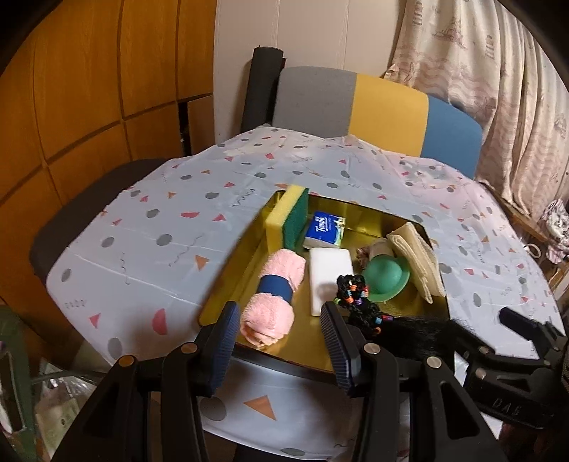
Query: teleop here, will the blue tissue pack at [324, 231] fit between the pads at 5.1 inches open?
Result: yes
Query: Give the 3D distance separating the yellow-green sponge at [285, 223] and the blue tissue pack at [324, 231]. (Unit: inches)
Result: 2.8 inches
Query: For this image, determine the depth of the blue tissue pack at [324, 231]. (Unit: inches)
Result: 12.5 inches
